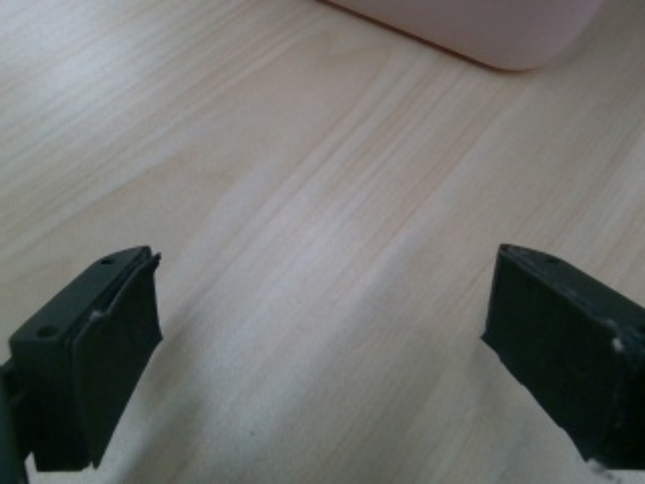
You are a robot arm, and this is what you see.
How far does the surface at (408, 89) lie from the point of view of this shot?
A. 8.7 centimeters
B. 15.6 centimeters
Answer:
B
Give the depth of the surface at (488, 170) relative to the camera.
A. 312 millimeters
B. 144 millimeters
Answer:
B
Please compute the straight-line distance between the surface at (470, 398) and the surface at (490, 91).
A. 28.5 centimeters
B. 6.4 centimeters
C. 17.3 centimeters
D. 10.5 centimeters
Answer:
D
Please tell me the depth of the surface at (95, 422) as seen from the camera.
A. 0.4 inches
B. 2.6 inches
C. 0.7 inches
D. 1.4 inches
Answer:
B
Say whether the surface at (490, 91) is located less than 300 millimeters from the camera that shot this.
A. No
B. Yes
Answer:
B
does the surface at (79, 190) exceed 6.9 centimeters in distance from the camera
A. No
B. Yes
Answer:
B
